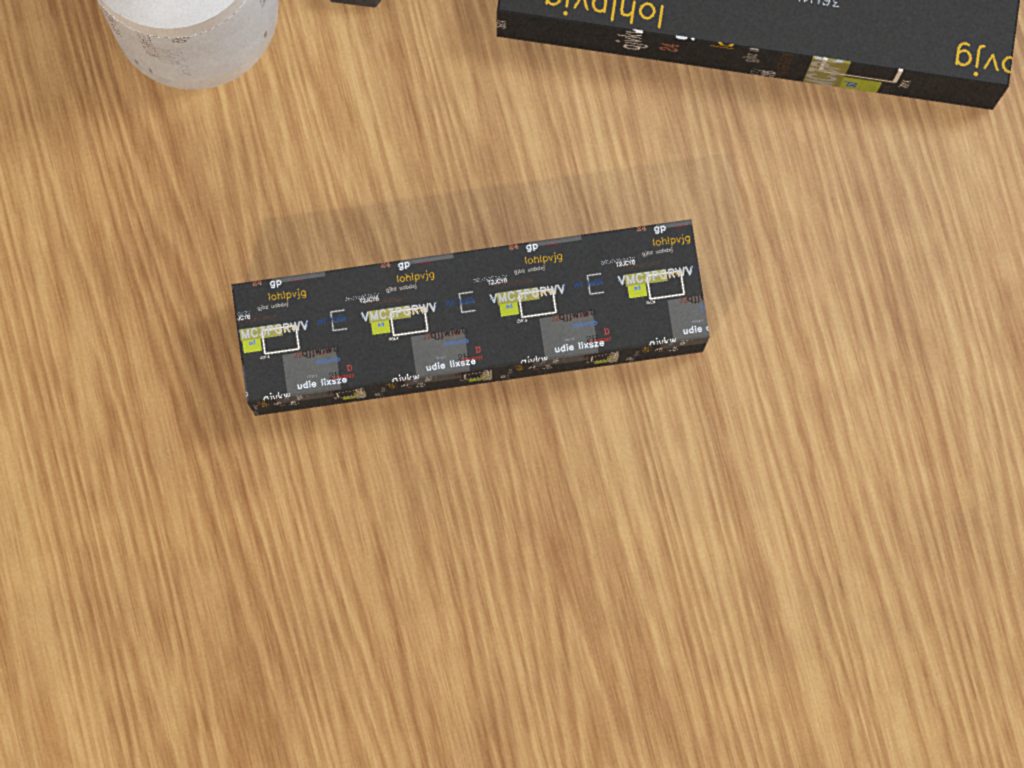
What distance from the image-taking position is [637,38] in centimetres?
124.1

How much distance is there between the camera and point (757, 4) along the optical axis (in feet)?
4.045

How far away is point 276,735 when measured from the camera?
123.5 centimetres

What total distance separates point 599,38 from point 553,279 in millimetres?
105

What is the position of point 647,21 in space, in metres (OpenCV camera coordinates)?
(0.053, -0.143, 1.232)

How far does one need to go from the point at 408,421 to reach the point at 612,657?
0.408 ft

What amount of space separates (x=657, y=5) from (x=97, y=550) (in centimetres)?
31.0

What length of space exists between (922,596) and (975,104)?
0.657ft

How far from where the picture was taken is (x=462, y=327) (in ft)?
3.984

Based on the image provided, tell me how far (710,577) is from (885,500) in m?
0.077

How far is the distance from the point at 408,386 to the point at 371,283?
4.5 cm

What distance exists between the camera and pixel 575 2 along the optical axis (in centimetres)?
123.3

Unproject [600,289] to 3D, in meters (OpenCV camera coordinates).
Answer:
(0.034, -0.037, 1.217)

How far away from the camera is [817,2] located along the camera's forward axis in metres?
1.233

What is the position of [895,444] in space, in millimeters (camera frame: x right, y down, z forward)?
(153, 24, 1252)

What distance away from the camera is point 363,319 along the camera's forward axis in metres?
1.215

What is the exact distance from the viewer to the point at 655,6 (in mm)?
1233

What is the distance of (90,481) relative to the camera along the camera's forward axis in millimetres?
1248
